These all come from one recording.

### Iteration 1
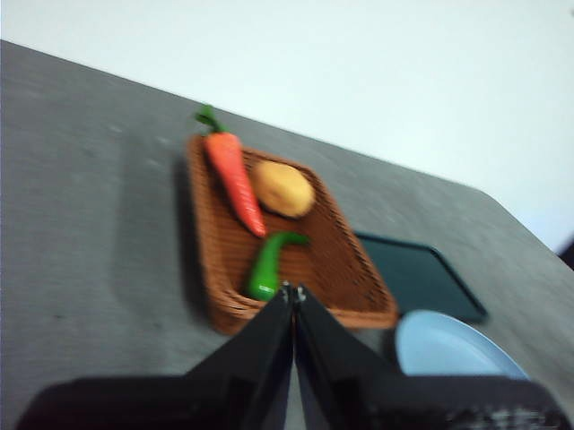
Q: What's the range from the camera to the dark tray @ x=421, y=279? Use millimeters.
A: 599 mm
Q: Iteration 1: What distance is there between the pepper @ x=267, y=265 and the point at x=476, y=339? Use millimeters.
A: 297 mm
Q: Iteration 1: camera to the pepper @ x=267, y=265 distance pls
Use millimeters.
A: 397 mm

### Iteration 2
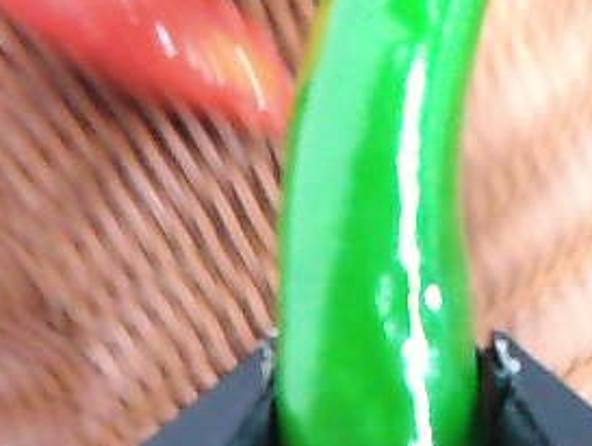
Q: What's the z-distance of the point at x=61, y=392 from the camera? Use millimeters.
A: 215 mm
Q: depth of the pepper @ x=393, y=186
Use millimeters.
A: 101 mm
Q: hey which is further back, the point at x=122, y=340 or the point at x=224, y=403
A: The point at x=122, y=340

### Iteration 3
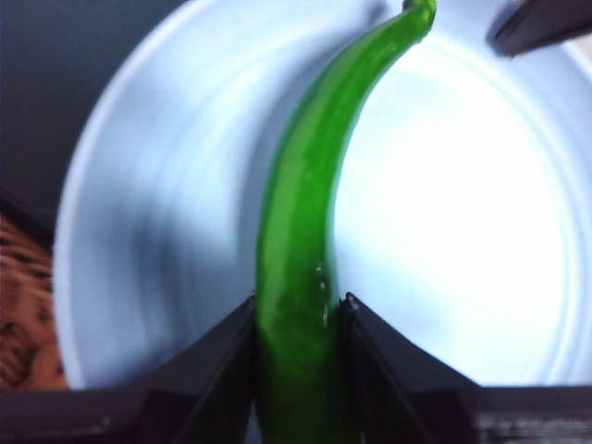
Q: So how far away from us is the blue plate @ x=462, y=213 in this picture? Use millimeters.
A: 185 mm
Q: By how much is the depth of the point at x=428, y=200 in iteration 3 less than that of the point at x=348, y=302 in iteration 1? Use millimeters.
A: 240 mm
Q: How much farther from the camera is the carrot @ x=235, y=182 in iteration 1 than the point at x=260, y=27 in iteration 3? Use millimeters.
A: 324 mm
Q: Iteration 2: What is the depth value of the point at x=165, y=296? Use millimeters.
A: 223 mm
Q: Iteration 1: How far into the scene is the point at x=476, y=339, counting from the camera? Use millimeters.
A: 510 mm
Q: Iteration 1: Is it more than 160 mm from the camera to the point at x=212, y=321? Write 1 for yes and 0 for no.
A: 1
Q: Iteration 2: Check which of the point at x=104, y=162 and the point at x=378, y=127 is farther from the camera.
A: The point at x=104, y=162
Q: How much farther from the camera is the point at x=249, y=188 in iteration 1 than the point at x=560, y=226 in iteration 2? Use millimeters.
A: 268 mm
